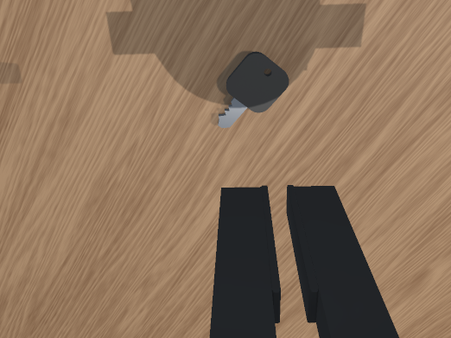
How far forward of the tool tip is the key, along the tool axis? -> About 86 millimeters, forward only.
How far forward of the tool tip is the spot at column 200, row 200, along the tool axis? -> About 92 millimeters, forward only.
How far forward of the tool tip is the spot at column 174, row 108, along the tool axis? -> About 89 millimeters, forward only.
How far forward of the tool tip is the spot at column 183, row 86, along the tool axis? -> About 88 millimeters, forward only.
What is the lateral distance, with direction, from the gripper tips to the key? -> Close to 4 millimeters left.
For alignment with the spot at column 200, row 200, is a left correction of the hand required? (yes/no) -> Yes
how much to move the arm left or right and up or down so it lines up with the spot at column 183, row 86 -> I'd say 40 millimeters left and 7 millimeters up.
